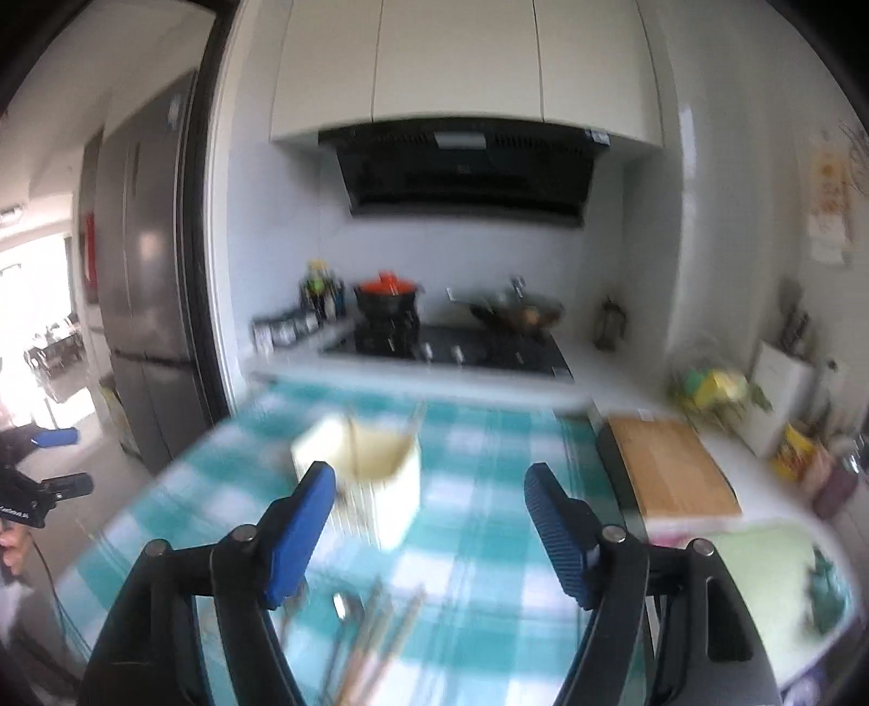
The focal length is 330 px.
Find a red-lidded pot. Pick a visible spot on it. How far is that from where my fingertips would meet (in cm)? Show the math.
Where the fingertips would meet: pixel (431, 467), depth ≈ 12.9 cm
Red-lidded pot: pixel (384, 297), depth ≈ 103.4 cm
Ahead = object depth - fingertip depth = 103.4 - 12.9 = 90.5 cm
Right of the fingertips ≈ -13.9 cm
Down from the fingertips ≈ -28.1 cm
Straight-line distance = sqrt(ahead^2 + right^2 + down^2) = sqrt(90.5^2 + (-13.9)^2 + (-28.1)^2) = 95.8 cm
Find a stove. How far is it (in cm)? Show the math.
Position in the image: (405, 339)
Edge pixels: (352, 332), (561, 355)
Size in pixels = sqrt((561 - 352)^2 + (355 - 332)^2) = 210 px
Real size ≈ 70.5 cm
Distance = focal length * real size / size in pixels = 330 * 70.5 / 210 = 110.8 cm
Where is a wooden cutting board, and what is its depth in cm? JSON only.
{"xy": [674, 474], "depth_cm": 45.8}
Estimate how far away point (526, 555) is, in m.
0.43
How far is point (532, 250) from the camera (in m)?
1.20
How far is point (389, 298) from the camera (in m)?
1.04
